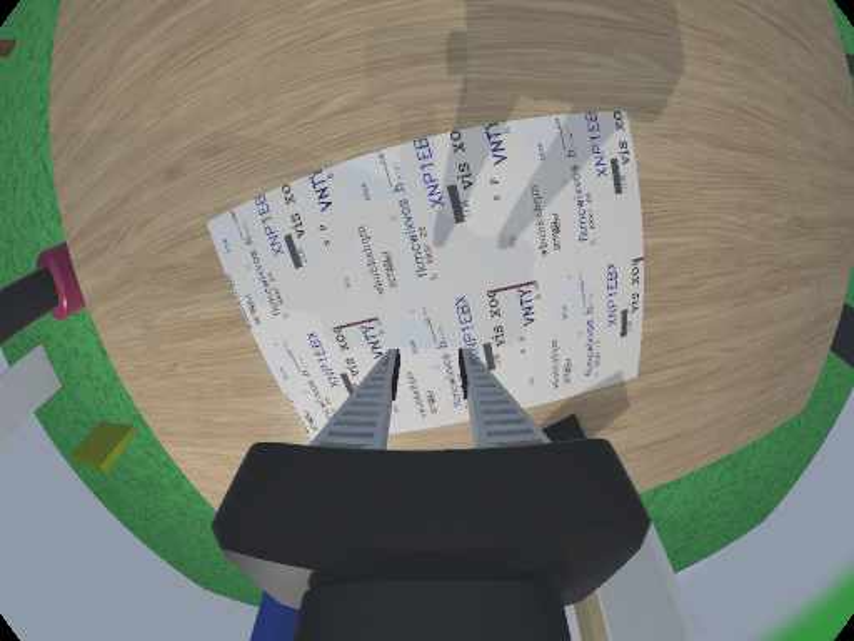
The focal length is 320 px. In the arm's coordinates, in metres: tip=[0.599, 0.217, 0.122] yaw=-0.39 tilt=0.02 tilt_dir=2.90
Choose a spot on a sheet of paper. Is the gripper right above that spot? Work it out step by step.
Sheet of paper: pixel (449, 267)
Where the gripper would land: (430, 317)
Gap right in the picture ≈ 0.013 m
Gap up in the picture ≈ 0.034 m
Picture right, in the arm's axes = (cos(yaw), sin(yaw)) = (cos(-0.39), sin(-0.39)) = (0.925, -0.380)
Picture up, in the arm's axes = (-sin(yaw), cos(yaw)) = (0.380, 0.925)
Move = gap right × picture right + gap up × picture up = 0.013 × (0.925, -0.380) + 0.034 × (0.380, 0.925) = (0.025, 0.027) m
New position = tip + move = (0.599, 0.217) + (0.025, 0.027) = (0.624, 0.244) m
Length of the move = √(0.025² + 0.027²) = 0.037 m
Lined up (within 0.02 m)? 0.037 ≥ 0.02, so no
